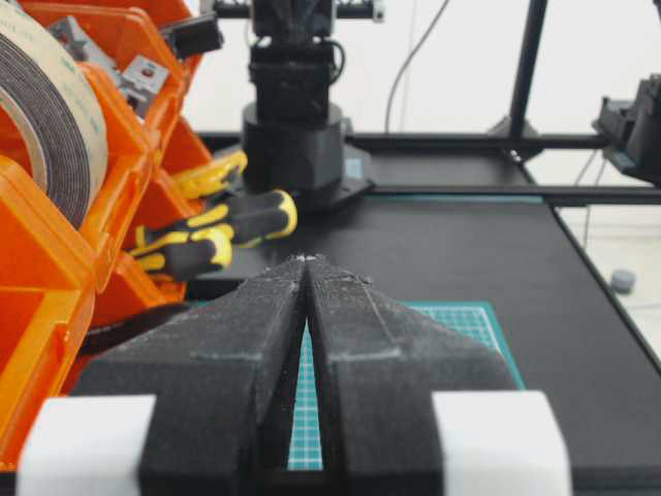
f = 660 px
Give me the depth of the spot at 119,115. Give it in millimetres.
297
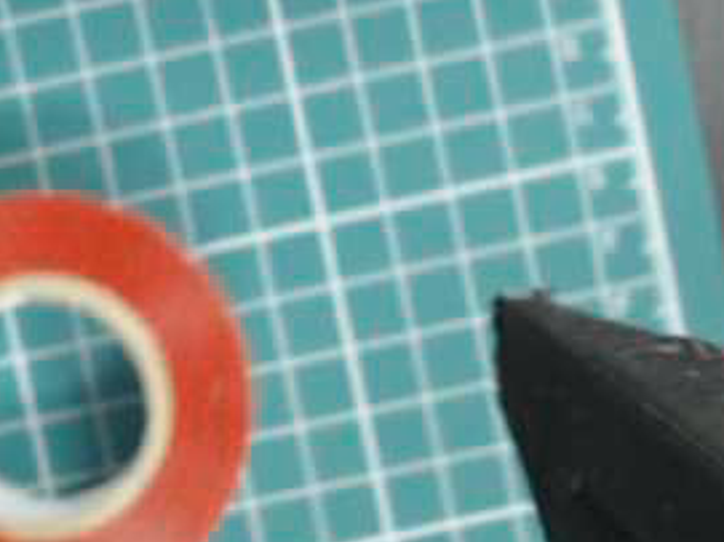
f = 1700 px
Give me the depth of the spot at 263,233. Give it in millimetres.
266
